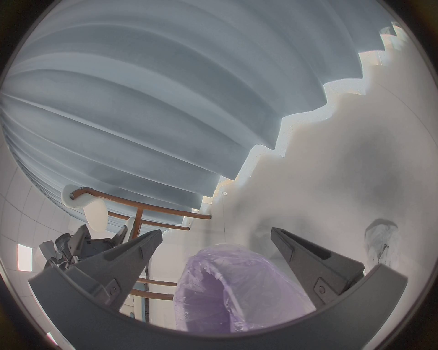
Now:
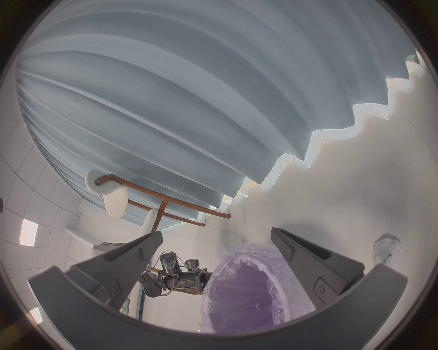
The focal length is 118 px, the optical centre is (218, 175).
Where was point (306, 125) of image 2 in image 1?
[273, 112]
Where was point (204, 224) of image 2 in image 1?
[189, 228]
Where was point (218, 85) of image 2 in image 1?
[165, 82]
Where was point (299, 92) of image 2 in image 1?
[258, 76]
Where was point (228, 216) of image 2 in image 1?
[209, 217]
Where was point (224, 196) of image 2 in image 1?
[203, 197]
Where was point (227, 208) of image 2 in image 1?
[207, 209]
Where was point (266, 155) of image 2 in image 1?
[236, 149]
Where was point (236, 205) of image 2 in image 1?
[216, 205]
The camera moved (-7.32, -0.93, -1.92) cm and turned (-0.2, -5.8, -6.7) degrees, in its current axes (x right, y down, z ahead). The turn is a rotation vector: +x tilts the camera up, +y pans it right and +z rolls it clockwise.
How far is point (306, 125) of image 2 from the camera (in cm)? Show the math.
In image 1: (273, 112)
Lens distortion: too large to triangulate
Estimated depth ≈ 35.0 cm
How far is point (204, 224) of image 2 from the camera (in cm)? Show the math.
In image 1: (189, 228)
Lens distortion: small
With the camera's turn undone = (189, 228) rotated by (0.2, 5.8, 6.7) degrees = (196, 223)
Parallax in x = 196 - 204 = -8 px, too small to triangulate
Estimated depth ≈ 92.8 cm
